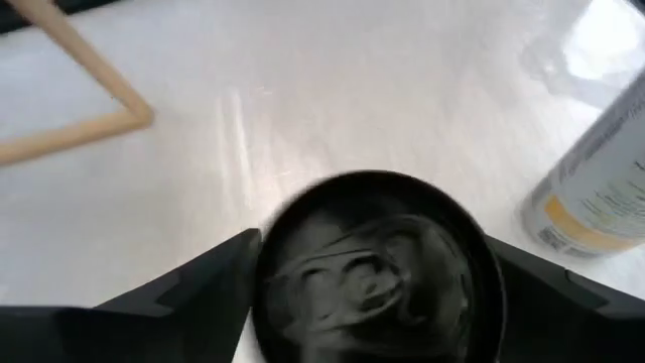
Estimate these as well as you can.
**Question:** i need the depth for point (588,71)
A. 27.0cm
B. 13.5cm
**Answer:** A

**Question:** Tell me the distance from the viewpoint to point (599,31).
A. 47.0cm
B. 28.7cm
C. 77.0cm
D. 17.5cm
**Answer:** B

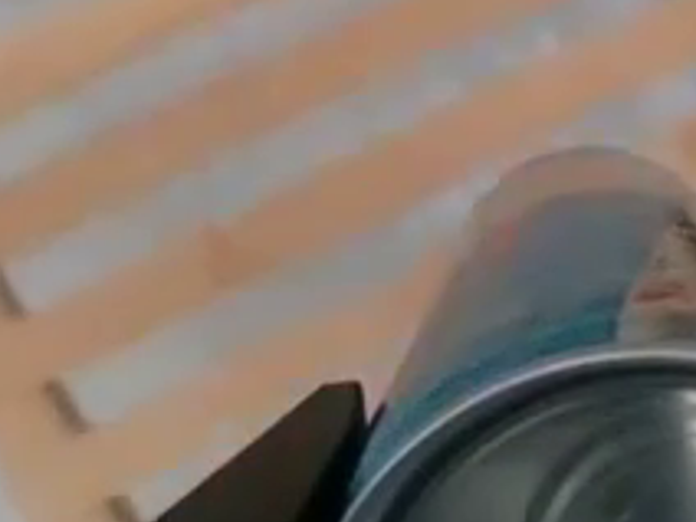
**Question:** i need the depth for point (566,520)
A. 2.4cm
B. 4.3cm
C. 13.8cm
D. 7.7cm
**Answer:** D

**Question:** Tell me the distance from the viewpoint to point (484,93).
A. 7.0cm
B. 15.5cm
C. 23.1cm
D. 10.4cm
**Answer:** C

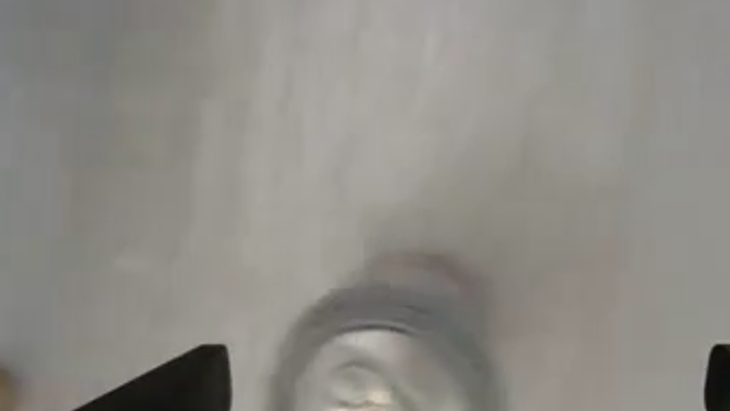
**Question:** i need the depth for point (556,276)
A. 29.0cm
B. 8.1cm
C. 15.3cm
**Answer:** A

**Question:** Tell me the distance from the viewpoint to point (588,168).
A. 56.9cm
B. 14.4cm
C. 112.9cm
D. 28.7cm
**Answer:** D

